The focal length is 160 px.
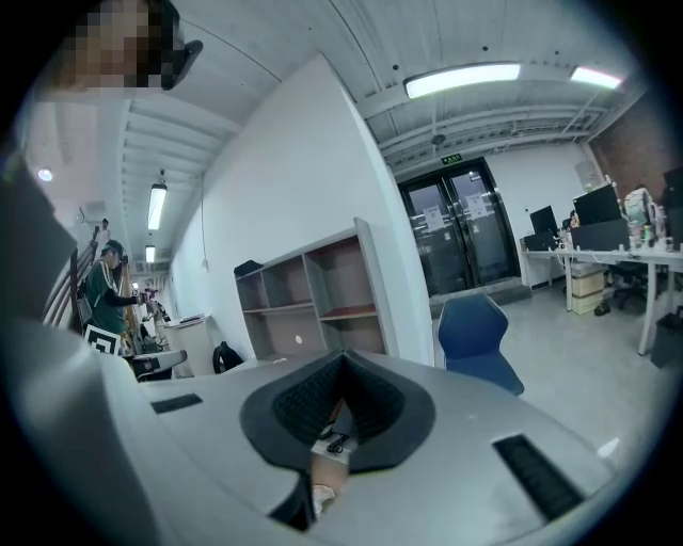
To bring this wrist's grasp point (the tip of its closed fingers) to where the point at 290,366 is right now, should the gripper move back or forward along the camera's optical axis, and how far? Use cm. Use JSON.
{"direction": "back", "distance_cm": 2.5}

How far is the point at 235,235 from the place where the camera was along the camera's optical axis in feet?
3.568

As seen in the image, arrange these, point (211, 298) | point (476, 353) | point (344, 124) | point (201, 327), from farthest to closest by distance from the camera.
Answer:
point (211, 298)
point (201, 327)
point (476, 353)
point (344, 124)

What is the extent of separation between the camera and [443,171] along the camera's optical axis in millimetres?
2439

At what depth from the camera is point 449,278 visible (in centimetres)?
261.8

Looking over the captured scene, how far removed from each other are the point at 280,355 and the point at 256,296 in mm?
421

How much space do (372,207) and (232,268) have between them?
1.189m

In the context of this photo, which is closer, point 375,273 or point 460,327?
point 375,273

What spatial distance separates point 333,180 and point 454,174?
301.6 cm

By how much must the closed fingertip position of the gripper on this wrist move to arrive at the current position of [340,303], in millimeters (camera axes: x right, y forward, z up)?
(-5, 602, -109)

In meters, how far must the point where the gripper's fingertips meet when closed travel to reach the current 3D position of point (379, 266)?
0.528

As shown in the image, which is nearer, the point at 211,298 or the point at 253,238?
the point at 253,238

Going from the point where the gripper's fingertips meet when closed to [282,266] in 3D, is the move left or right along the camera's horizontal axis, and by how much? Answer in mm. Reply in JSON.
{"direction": "left", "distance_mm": 314}

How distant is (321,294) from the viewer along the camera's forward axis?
2.212 feet

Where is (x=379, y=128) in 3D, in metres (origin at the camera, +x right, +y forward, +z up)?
(0.451, 1.602, 1.766)

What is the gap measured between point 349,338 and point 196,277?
7.346 feet

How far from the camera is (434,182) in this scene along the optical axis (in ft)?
8.419

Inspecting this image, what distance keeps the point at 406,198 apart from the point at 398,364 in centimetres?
331.7

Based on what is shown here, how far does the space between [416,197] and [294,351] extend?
314.6 centimetres

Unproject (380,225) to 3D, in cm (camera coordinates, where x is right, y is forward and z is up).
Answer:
(14.4, 60.2, 16.6)

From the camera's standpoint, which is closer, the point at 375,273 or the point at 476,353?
the point at 375,273

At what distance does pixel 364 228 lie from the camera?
22.10 inches

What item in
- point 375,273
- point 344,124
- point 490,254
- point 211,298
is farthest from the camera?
point 490,254

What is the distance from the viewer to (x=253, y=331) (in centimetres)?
91.1

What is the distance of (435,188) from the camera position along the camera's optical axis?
8.436 feet

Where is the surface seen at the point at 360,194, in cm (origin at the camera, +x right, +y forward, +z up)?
(6.9, 62.7, 30.6)

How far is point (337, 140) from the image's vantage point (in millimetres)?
644
